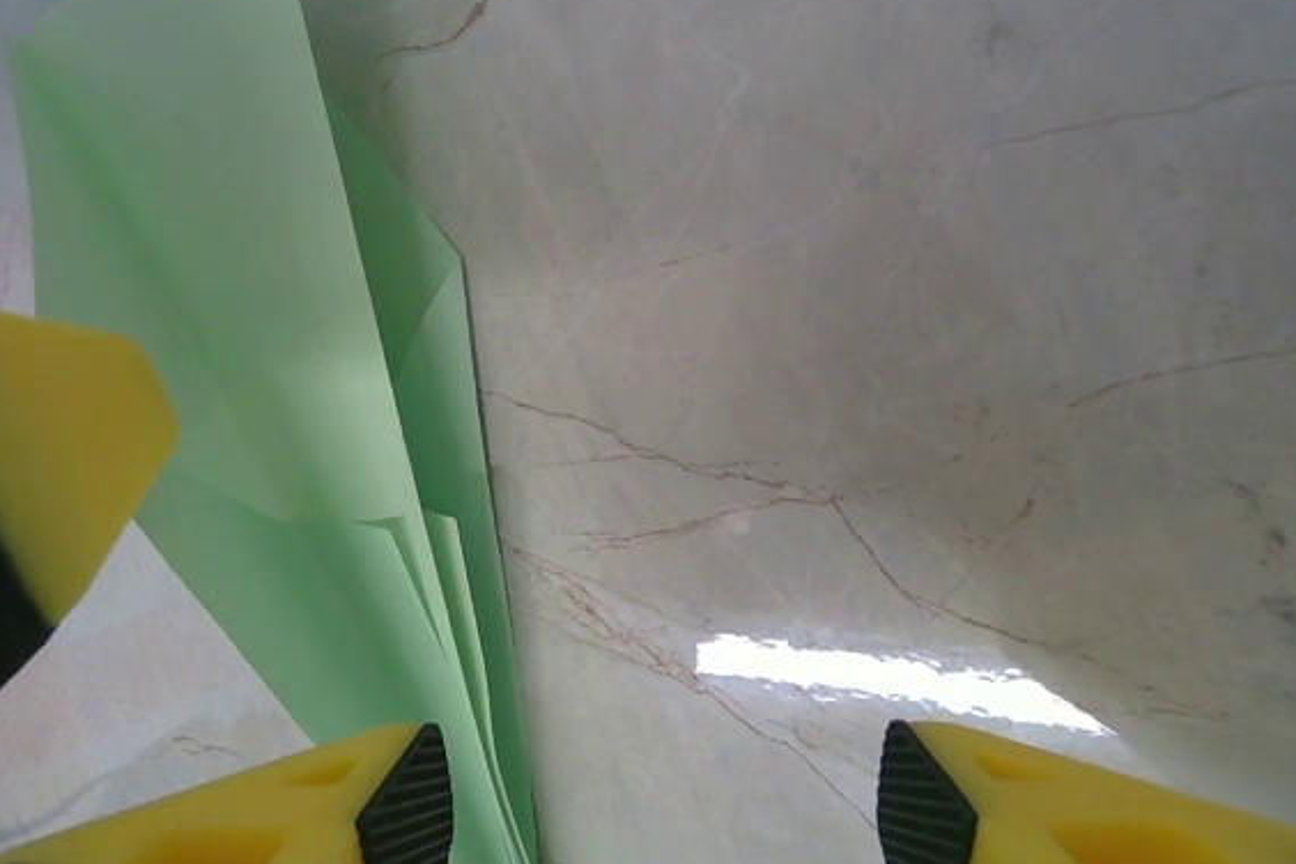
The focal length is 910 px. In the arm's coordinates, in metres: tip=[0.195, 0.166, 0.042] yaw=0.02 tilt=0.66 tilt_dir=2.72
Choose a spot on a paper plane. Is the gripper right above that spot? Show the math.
Paper plane: at (247, 334)
Where the gripper would land: (815, 646)
Error right in the picture ≈ -0.103 m
Error up in the picture ≈ 0.040 m
Picture right, in the arm's axes = (cos(yaw), sin(yaw)) = (cos(0.02), sin(0.02)) = (1.000, 0.020)
Picture up, in the arm's axes = (-sin(yaw), cos(yaw)) = (-0.020, 1.000)
Move = error right × picture right + error up × picture up = -0.103 × (1.000, 0.020) + 0.040 × (-0.020, 1.000) = (-0.104, 0.038) m
New position = tip + move = (0.195, 0.166) + (-0.104, 0.038) = (0.091, 0.204) m
Length of the move = √((-0.104)² + 0.038²) = 0.111 m
Lined up (within 0.02 m)? 0.111 ≥ 0.02, so no
